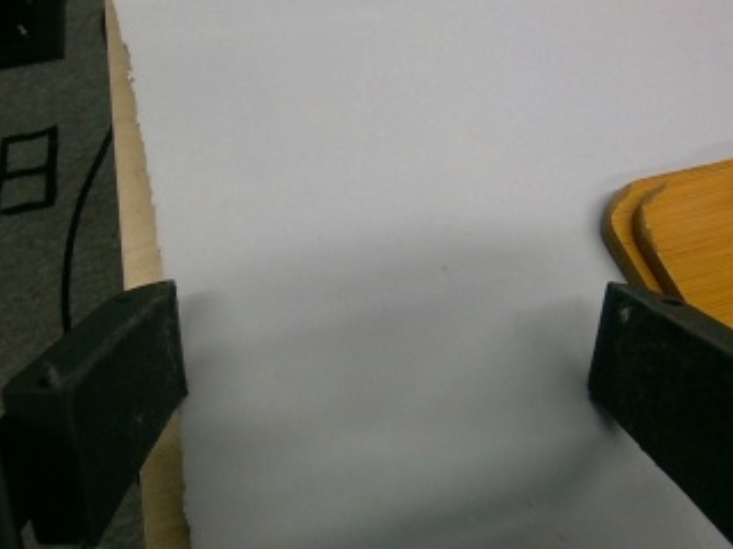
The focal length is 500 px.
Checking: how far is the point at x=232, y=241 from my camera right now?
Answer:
The point at x=232, y=241 sits about 11.8 centimeters away.
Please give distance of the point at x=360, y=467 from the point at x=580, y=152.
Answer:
I'd say 9.7 centimeters.
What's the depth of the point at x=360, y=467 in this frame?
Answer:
Maybe 9.6 centimeters.
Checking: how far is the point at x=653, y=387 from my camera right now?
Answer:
7.3 centimeters, roughly.
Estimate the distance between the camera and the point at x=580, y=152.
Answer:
The depth is 13.3 centimeters.
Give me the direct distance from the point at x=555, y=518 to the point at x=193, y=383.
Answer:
Just about 7.5 centimeters.
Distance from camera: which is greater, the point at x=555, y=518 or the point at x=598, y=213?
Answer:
That's the point at x=598, y=213.
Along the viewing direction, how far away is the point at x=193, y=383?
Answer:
The camera is 10.3 centimeters from the point at x=193, y=383.
